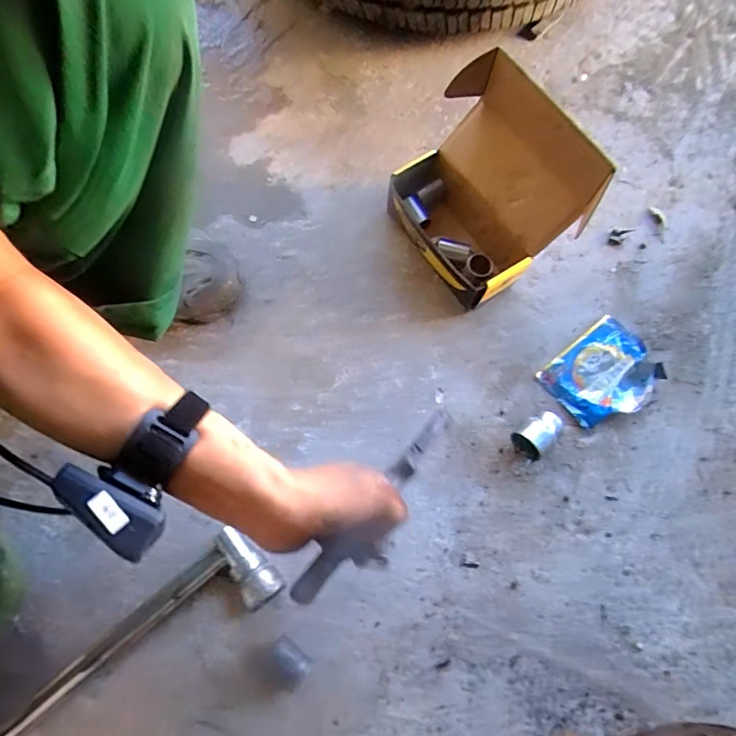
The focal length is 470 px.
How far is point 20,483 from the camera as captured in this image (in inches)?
19.80

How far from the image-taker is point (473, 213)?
562 mm

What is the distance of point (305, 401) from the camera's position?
532mm

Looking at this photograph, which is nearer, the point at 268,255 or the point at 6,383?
the point at 6,383

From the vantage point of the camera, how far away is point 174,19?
230 mm

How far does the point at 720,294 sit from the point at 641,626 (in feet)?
1.30

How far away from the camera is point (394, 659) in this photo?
465 millimetres

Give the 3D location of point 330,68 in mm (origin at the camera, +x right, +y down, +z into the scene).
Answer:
(-52, -416, 654)

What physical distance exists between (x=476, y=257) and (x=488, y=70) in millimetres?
185

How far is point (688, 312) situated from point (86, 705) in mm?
771

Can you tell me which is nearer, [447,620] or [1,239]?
[1,239]

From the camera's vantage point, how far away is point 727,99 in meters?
0.65

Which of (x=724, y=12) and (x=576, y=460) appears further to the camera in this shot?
(x=724, y=12)

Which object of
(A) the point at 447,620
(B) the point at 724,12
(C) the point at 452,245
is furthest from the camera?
(B) the point at 724,12

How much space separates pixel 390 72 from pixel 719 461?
640 mm

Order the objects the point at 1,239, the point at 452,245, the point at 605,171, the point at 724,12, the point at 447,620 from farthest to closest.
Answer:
the point at 724,12 > the point at 452,245 > the point at 447,620 > the point at 605,171 > the point at 1,239

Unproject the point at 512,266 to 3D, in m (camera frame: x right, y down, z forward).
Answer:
(0.157, -0.109, 0.511)

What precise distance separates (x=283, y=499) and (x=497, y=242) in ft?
1.26

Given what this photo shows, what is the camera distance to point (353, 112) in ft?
2.09

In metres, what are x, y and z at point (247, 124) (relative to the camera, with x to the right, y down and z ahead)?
(-0.163, -0.328, 0.635)

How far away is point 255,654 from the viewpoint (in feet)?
1.52

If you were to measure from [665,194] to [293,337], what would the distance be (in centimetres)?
51.4

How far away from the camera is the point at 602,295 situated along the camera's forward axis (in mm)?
574
